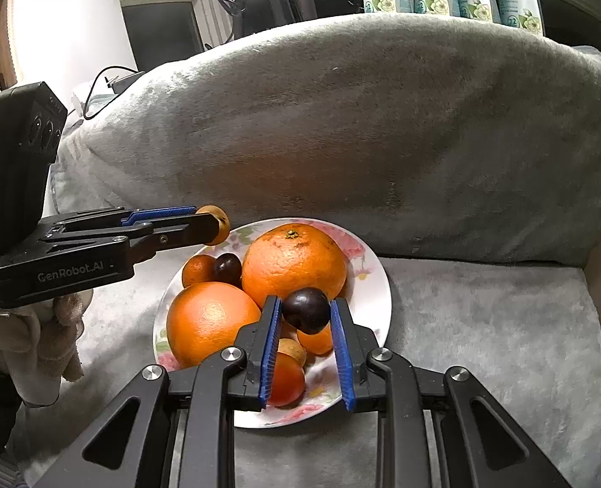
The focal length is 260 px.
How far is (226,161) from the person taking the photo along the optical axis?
0.647 feet

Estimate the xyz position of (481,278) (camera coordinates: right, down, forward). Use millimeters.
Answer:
(148, 29, 175)

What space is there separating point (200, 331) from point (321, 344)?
0.073 metres

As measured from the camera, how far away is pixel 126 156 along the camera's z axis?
224mm

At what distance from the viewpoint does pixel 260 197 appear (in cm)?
22.0

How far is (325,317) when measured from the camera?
119 millimetres

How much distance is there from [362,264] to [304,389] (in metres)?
0.098

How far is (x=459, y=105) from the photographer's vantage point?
11.9 cm

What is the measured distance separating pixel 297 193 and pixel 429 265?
0.413 ft

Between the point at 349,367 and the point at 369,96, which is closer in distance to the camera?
the point at 349,367

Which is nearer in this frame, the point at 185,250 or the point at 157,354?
the point at 157,354

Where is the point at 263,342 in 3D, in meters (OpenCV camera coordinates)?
(-0.013, 0.034, 0.086)

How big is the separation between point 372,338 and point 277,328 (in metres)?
0.038

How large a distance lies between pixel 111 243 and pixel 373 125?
159mm

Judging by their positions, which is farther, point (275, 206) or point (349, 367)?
point (275, 206)

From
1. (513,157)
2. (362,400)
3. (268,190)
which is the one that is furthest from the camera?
(268,190)

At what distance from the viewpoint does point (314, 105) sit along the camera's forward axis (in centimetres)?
15.1

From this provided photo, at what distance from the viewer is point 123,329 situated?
213 millimetres

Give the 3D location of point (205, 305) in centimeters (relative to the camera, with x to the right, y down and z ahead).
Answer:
(-5.3, 3.5, 13.7)

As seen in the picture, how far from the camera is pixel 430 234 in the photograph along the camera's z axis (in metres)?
0.190

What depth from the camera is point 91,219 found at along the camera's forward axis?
136 mm

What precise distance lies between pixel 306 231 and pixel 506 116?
158 mm

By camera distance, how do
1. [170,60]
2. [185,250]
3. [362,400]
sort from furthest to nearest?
[170,60] > [185,250] > [362,400]
